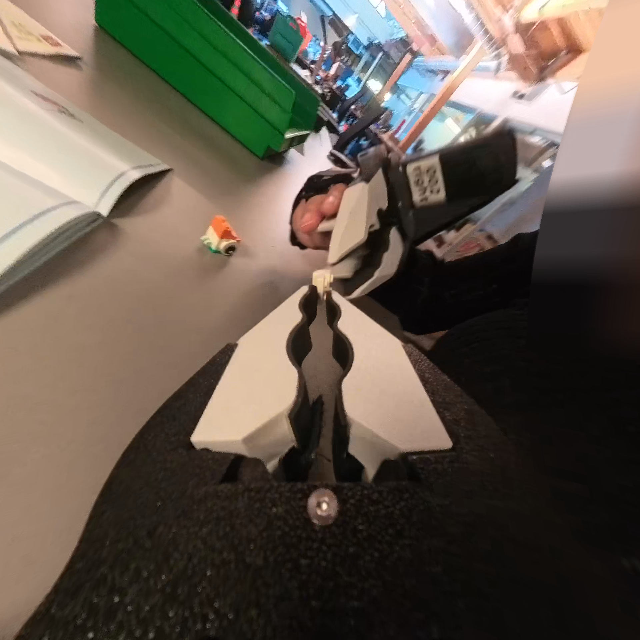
Question: Distance to pixel <551, 106> exceeds distance to pixel <124, 318> by how much?
1. 90.9 centimetres
2. 237.6 centimetres
3. 384.3 centimetres
4. 147.0 centimetres
Answer: 3

Question: How far is pixel <551, 106> to pixel <103, 456>?
1. 617.0 centimetres
2. 306.7 centimetres
Answer: 1

Question: Kindly provide the distance between pixel <347, 17> and pixel <18, 419>.
1. 693.6 centimetres
2. 361.0 centimetres
Answer: 1

Question: How much distance separates the camera from pixel <103, 456>?
1. 17.2 centimetres
2. 26.4 centimetres
3. 7.3 centimetres
4. 11.2 centimetres
Answer: 4

Question: What is the distance between the camera and pixel <451, 81>?
1. 465.8 centimetres
2. 260.1 centimetres
Answer: 1

